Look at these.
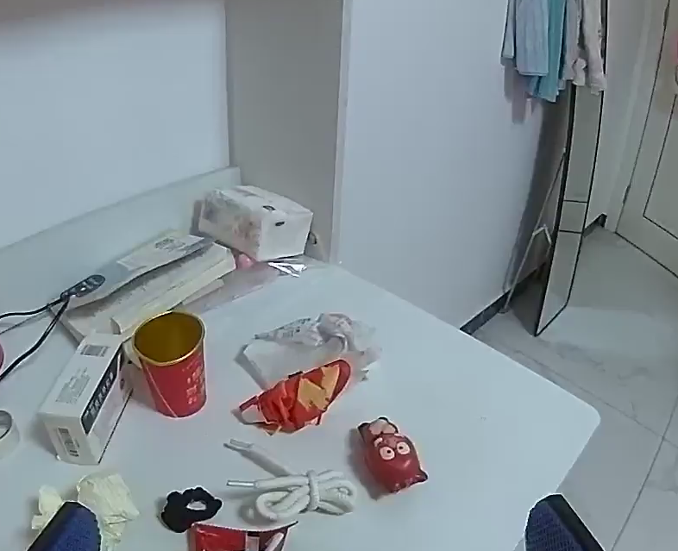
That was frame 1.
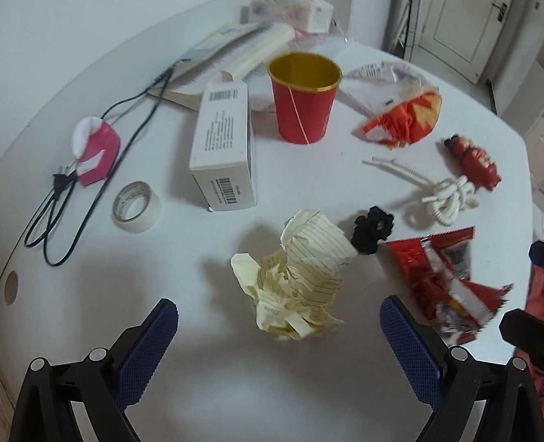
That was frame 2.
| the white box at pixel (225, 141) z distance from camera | 17.7 centimetres |
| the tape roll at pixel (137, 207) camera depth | 22.4 centimetres |
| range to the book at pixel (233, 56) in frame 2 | 28.4 centimetres |
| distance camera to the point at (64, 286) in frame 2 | 19.4 centimetres |
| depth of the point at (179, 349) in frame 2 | 17.0 centimetres |
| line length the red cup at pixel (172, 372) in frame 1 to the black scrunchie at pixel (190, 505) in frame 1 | 11.5 centimetres |
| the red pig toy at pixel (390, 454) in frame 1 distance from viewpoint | 40.6 centimetres |
